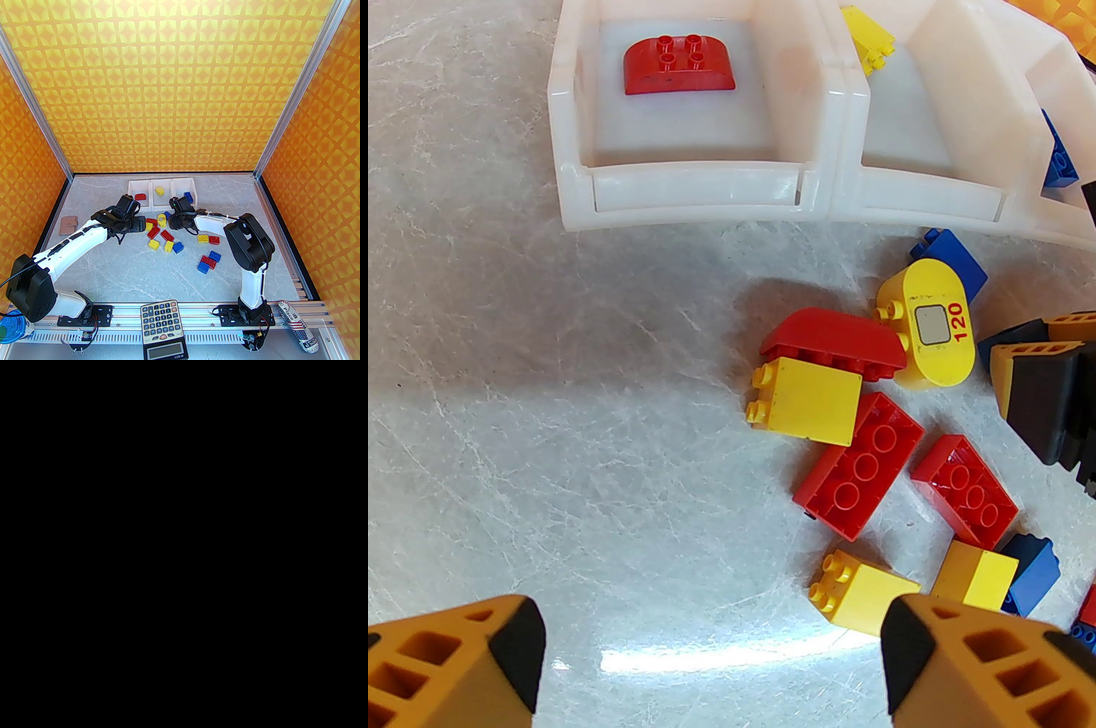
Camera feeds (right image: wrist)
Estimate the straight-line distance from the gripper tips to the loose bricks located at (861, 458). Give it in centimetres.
Roughly 14.5 centimetres

